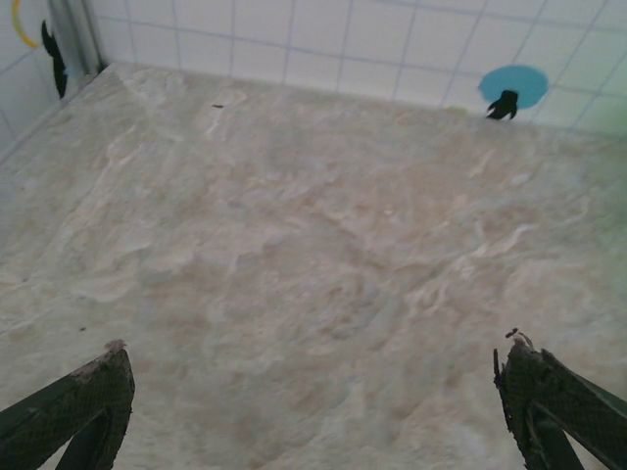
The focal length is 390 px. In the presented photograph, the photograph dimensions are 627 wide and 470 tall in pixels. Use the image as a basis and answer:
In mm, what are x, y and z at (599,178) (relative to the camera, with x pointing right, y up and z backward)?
(328, 67, -435)

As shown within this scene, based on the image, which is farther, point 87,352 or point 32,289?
point 32,289

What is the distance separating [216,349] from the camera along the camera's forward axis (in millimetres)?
248

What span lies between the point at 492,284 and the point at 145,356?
263 millimetres

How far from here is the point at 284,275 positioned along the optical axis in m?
0.29

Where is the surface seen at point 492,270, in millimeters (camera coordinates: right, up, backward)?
(151, -28, -321)

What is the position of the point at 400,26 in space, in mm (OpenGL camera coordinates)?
(108, 259, -470)

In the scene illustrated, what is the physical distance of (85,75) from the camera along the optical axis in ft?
1.65

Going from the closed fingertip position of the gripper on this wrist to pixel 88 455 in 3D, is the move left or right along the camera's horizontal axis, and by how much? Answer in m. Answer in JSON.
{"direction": "left", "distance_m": 0.049}

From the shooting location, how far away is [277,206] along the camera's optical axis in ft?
1.13

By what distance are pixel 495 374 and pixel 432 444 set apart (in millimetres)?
69

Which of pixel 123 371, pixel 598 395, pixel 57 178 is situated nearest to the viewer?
pixel 598 395

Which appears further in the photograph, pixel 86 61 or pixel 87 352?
pixel 86 61

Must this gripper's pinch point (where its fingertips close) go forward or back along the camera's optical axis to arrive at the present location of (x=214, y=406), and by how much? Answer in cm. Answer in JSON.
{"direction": "forward", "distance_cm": 12.8}

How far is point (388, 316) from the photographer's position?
279 millimetres

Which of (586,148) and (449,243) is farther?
(586,148)

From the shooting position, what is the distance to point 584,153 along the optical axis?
0.47 meters

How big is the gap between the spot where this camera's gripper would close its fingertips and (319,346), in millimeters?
167

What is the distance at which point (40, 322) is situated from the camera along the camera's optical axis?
9.68 inches

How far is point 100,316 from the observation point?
25.4cm

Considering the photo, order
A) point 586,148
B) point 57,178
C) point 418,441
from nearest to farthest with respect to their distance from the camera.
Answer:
1. point 418,441
2. point 57,178
3. point 586,148

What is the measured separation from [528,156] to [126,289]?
44.6 cm

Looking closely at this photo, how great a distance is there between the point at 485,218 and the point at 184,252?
27.4cm

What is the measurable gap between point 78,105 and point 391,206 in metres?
0.36

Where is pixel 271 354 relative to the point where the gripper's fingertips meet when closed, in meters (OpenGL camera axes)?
(-0.028, -0.044, -0.154)

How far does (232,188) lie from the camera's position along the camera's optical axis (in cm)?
35.3

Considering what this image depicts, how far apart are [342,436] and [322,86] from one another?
1.474 ft
